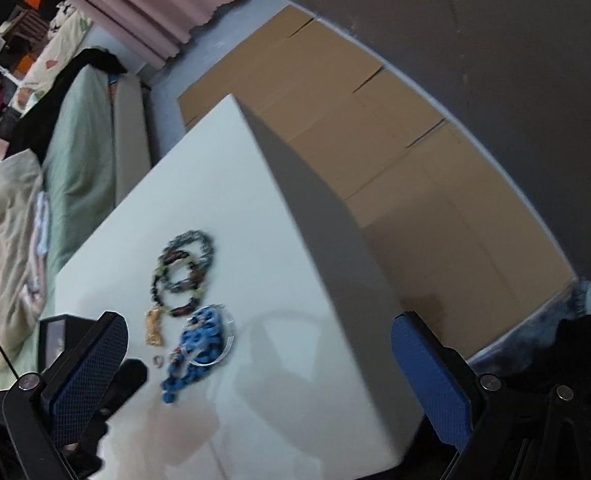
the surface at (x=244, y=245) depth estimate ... 24.4 cm
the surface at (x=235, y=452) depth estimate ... 19.1 cm
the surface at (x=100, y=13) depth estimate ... 97.1 cm
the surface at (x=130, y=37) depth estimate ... 115.4 cm
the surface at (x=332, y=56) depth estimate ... 86.8 cm
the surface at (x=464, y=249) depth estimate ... 55.0 cm
